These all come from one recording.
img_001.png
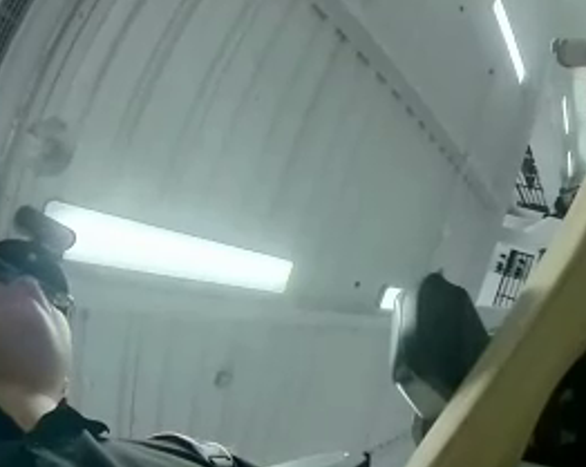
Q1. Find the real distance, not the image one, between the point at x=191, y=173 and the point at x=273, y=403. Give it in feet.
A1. The straight-line distance between the point at x=191, y=173 and the point at x=273, y=403 is 6.0 feet.

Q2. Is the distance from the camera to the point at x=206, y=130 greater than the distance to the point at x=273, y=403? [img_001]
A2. nope

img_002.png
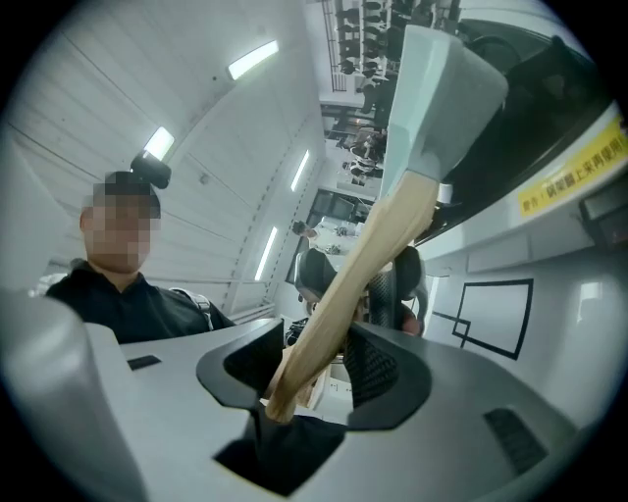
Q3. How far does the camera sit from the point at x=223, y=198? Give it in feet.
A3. The photo places the point at x=223, y=198 at a depth of 6.7 feet.

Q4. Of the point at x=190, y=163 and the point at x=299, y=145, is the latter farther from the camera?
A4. yep

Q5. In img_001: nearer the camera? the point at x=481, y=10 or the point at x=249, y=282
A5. Of the point at x=249, y=282 and the point at x=481, y=10, the one nearer the lens is the point at x=249, y=282.

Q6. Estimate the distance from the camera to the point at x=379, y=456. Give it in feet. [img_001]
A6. The distance from the camera to the point at x=379, y=456 is 12.6 feet.

